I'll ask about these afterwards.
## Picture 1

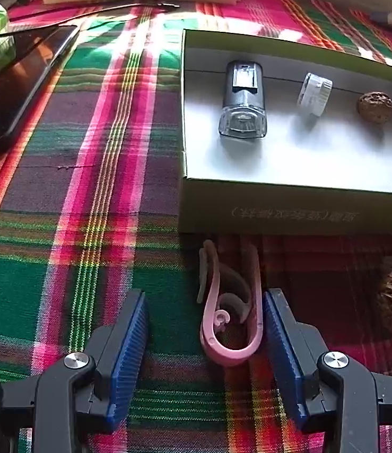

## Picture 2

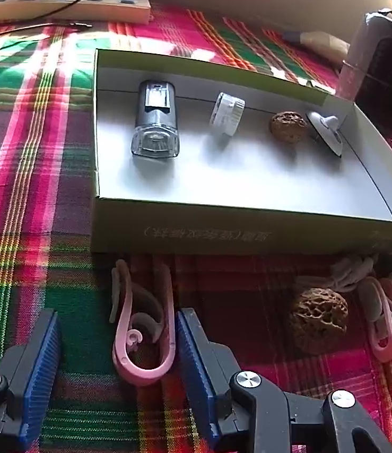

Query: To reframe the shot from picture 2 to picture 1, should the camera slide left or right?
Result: left
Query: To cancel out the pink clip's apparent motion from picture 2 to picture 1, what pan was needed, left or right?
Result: right
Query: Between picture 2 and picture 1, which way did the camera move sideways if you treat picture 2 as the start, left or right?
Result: left
